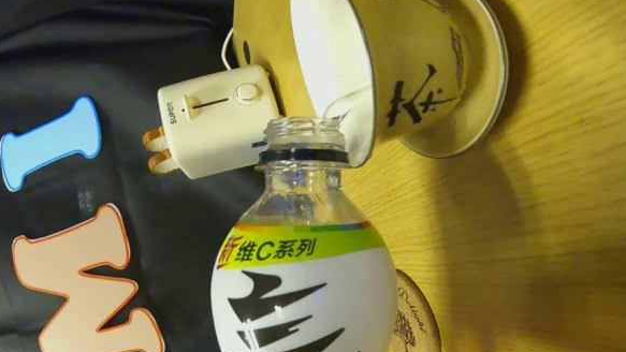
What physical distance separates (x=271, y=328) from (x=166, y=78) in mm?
780

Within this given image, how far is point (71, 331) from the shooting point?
53.0cm

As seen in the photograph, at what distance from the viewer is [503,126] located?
4.85 inches

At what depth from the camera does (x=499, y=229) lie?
136 mm

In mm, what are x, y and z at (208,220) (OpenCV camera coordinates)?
(-210, 97, 667)

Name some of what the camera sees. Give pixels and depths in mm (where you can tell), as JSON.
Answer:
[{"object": "teacup", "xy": [375, 68], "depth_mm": 83}, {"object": "round coaster", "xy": [415, 323], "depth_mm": 222}, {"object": "cream toaster", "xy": [217, 119], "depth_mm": 432}, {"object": "water bottle", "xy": [303, 332]}]

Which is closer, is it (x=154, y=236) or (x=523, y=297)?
(x=523, y=297)

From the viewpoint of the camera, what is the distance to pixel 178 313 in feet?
1.955

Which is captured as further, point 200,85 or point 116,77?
point 116,77

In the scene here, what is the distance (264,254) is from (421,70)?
7.3cm

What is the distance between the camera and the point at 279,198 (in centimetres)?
10.1

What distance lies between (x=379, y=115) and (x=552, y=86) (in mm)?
65

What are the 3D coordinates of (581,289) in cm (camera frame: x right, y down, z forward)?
(9.9, 3.9, 9.1)

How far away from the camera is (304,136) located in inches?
4.10

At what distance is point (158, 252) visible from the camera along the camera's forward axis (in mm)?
623

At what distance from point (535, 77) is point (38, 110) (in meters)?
0.954

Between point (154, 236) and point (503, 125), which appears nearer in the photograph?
point (503, 125)

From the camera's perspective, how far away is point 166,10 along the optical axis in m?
0.771
